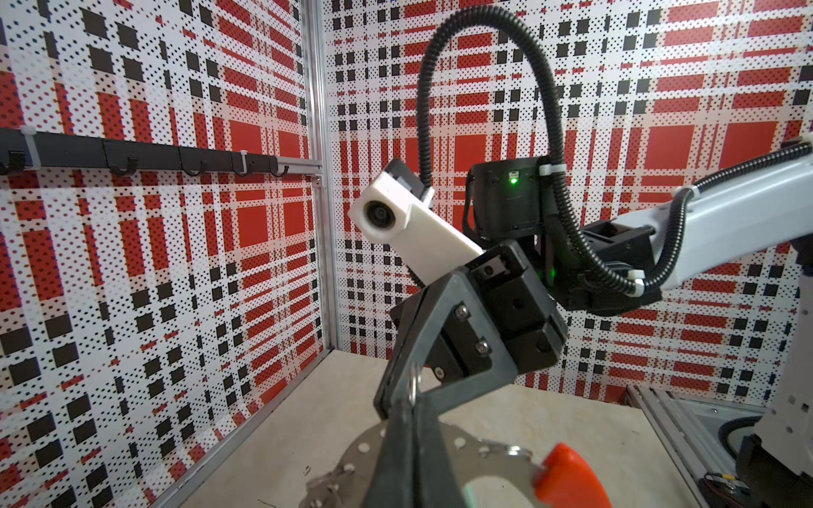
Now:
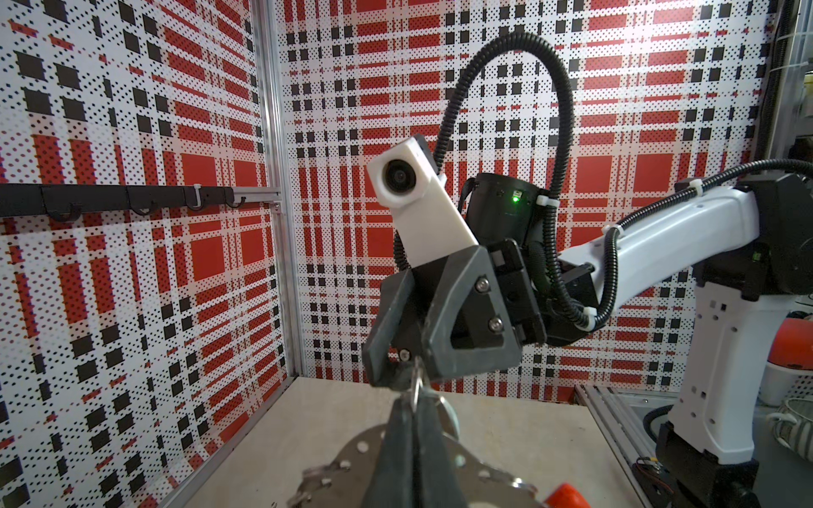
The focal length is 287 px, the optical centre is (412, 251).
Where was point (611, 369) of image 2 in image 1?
[672, 371]
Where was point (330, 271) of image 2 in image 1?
[368, 247]
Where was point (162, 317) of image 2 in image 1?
[210, 279]
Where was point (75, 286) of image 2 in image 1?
[134, 242]
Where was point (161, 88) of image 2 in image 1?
[212, 53]
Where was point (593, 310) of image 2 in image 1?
moved
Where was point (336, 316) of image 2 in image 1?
[372, 293]
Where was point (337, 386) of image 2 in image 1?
[371, 362]
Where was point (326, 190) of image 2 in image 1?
[366, 164]
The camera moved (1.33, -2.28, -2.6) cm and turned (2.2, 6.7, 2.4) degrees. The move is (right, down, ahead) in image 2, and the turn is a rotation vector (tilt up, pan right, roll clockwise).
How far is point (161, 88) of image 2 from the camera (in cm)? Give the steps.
Match in image 1: (212, 53)
Lens distortion: small, but non-square pixels can throw off triangulation
Depth by eye ≈ 44.5 cm
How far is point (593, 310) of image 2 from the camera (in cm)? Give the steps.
Match in image 1: it moved, so can't triangulate
Depth by eye ≈ 24.9 cm
